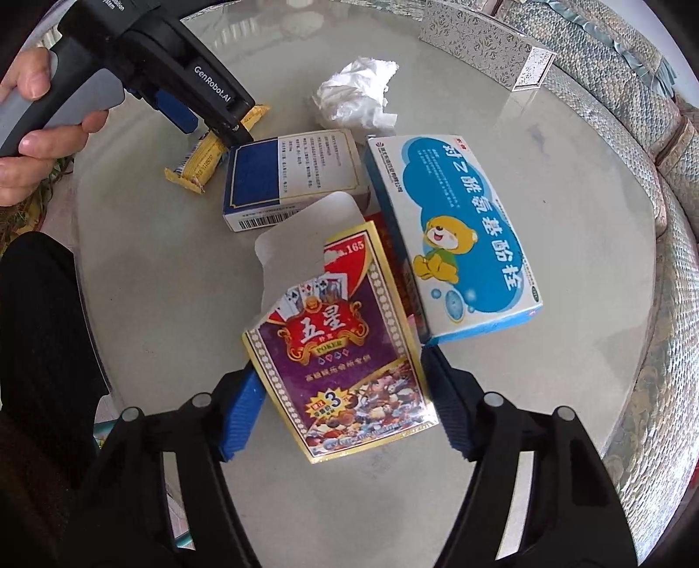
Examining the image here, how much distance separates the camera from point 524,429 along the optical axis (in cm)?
6.2

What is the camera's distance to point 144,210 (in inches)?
6.24

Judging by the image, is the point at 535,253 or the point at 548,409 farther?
the point at 535,253

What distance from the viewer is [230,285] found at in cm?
14.1

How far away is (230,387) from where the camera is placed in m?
0.083

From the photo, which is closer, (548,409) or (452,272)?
(452,272)

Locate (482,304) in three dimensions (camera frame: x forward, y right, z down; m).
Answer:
(0.096, 0.052, 0.009)

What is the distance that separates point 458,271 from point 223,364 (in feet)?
0.403

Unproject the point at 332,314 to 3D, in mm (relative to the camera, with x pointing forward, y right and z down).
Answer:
(92, -6, 12)

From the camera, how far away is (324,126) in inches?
6.58

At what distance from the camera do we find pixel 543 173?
7.43 inches

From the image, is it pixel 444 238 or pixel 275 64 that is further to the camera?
pixel 275 64

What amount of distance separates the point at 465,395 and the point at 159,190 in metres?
0.235

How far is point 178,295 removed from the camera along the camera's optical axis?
0.138 metres

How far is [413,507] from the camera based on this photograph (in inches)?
4.03

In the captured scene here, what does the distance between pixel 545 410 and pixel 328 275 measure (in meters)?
0.156

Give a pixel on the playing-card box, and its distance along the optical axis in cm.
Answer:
(344, 348), 9.3 cm

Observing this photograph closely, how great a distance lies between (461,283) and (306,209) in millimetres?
80
